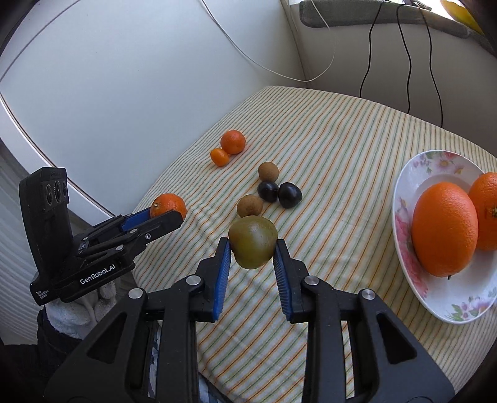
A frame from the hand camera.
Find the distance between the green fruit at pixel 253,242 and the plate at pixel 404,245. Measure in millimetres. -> 116 millimetres.
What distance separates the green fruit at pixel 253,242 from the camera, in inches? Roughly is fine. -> 4 inches.
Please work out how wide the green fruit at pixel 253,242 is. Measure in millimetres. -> 29 millimetres.
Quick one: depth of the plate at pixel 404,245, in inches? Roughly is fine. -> 4 inches.
